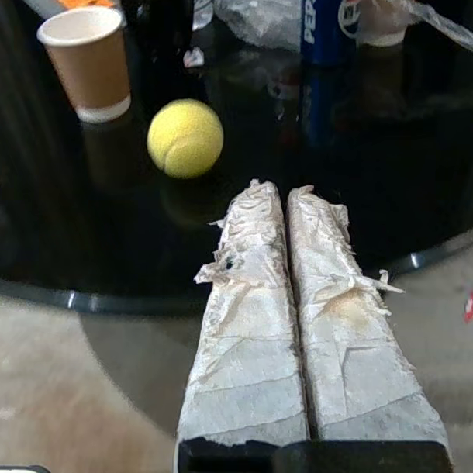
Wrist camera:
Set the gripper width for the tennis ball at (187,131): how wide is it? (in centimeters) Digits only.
6.3
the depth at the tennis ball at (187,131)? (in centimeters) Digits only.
40.9
